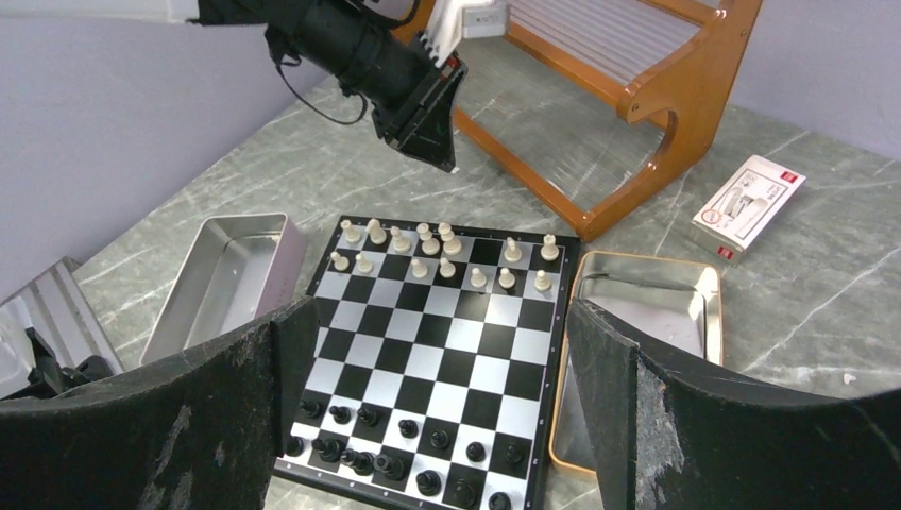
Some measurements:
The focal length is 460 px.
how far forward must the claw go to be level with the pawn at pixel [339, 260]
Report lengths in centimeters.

About 24.0 cm

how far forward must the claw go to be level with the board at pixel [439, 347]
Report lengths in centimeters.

About 13.2 cm

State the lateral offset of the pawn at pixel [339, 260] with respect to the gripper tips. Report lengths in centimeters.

Left by 12.7 cm

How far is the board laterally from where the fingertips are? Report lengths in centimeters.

Left by 1.3 cm

